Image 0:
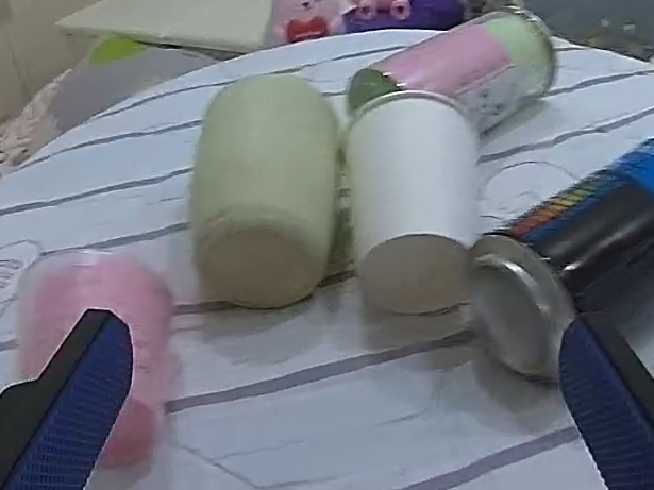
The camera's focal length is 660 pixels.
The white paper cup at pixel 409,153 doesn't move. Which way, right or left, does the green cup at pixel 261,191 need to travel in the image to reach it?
Right.
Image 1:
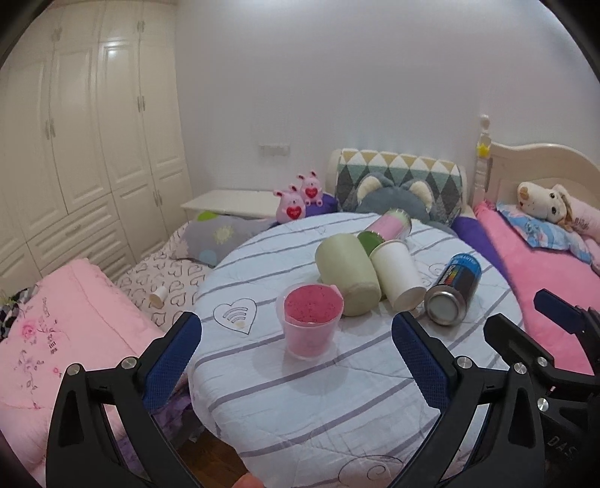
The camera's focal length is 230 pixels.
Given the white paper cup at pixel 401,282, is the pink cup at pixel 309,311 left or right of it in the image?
Left.
